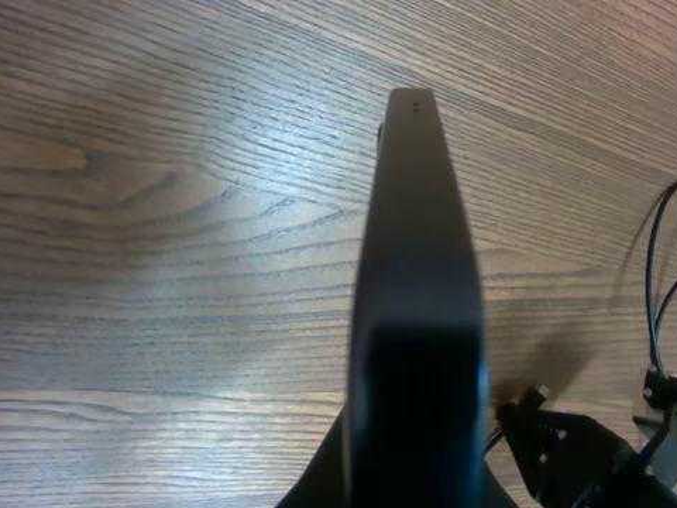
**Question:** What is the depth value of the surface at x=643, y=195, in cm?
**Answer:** Close to 36.9 cm.

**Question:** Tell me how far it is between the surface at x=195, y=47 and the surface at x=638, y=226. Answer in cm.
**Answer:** It comes to 36.8 cm.

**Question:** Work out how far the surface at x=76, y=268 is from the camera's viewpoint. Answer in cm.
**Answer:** Roughly 23.7 cm from the viewpoint.

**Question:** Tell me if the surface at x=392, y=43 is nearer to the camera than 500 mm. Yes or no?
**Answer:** yes

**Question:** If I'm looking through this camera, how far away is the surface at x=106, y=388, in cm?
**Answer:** 25.5 cm.

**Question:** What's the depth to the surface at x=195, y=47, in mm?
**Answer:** I'd estimate 232 mm.

